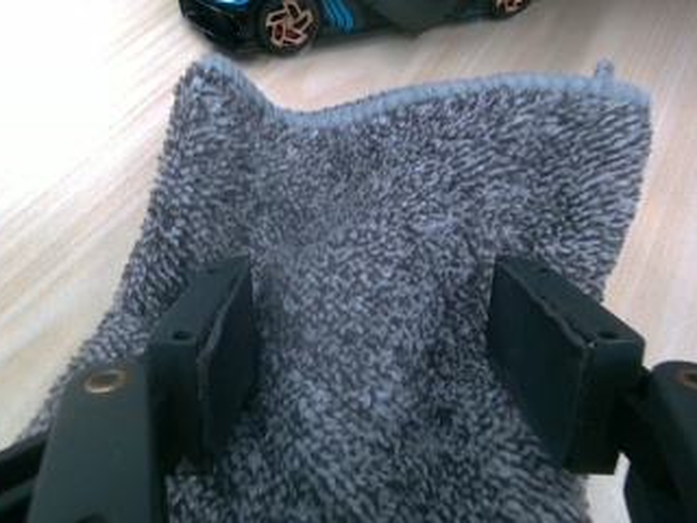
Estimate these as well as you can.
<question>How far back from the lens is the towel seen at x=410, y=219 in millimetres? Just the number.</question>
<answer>102</answer>
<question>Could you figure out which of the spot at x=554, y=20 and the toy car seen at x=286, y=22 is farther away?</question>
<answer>spot at x=554, y=20</answer>
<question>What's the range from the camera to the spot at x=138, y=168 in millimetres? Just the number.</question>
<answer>141</answer>
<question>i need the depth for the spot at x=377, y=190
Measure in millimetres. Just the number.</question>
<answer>107</answer>
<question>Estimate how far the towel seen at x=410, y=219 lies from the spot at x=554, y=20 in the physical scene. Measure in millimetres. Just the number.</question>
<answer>148</answer>
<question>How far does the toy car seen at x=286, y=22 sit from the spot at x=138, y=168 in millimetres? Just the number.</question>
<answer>70</answer>
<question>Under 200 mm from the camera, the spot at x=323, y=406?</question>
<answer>yep</answer>
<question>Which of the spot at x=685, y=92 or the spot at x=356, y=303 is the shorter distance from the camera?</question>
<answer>spot at x=356, y=303</answer>
